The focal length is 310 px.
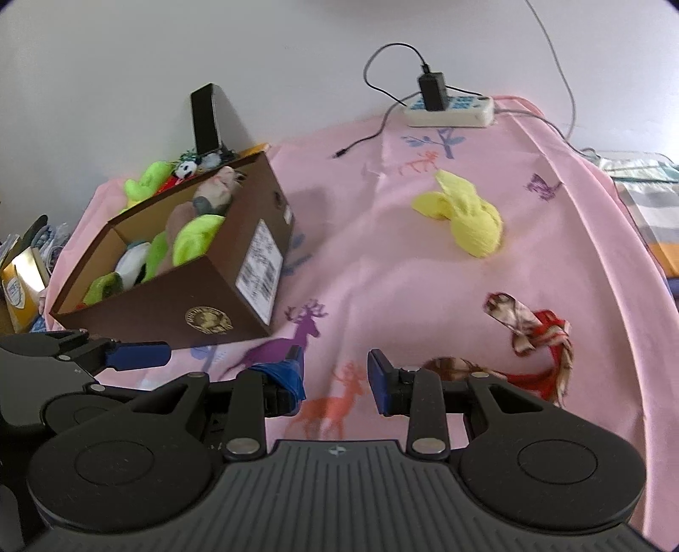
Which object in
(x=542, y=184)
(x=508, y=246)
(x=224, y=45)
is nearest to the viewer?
(x=508, y=246)

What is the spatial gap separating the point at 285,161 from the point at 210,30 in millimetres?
364

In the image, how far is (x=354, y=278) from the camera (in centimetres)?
31.8

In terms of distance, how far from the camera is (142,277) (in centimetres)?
39.9

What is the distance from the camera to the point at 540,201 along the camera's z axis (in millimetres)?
309

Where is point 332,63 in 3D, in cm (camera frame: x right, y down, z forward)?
(-1.3, -43.6, 54.8)

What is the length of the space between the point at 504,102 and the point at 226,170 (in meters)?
0.550

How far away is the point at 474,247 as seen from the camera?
279 millimetres

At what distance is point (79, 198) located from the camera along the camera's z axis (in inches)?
33.58

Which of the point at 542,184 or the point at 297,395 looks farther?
the point at 542,184

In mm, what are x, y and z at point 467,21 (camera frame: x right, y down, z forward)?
(253, -500, 434)

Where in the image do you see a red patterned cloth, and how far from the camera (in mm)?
[534, 335], 195 mm

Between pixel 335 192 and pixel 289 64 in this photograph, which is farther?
pixel 289 64

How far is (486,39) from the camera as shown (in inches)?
17.78

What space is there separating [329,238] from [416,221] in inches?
4.11

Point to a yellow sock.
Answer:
(466, 221)

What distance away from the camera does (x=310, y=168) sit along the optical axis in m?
0.536

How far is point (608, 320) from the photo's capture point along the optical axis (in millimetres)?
189

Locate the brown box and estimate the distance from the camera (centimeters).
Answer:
(178, 297), 25.4 centimeters

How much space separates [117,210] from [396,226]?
804mm
